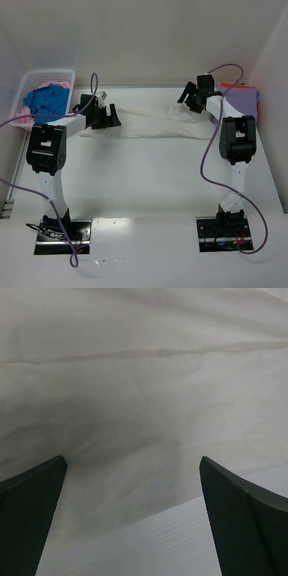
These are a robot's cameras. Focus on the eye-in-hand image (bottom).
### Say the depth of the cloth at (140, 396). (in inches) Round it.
6 in

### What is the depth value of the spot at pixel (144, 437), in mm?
169 mm

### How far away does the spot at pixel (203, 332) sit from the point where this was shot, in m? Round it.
0.18 m

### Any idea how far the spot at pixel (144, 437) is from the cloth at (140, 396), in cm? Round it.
3 cm

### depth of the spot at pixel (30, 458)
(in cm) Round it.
14 cm

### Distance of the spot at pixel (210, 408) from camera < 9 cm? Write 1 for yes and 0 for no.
0

